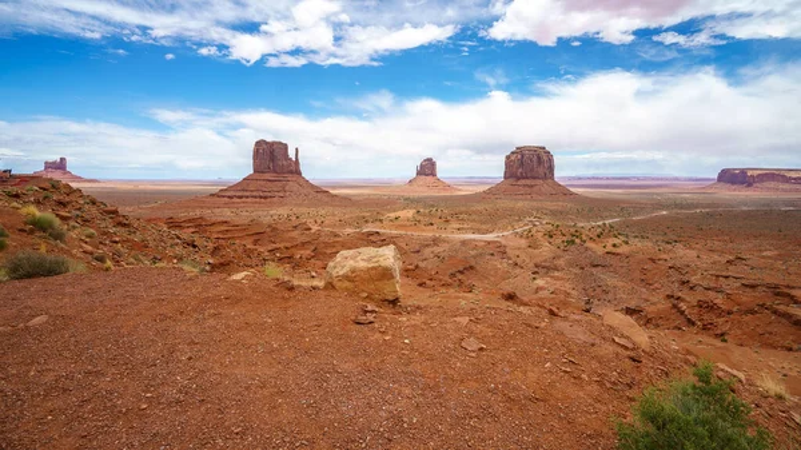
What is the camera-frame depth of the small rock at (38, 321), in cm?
644.5
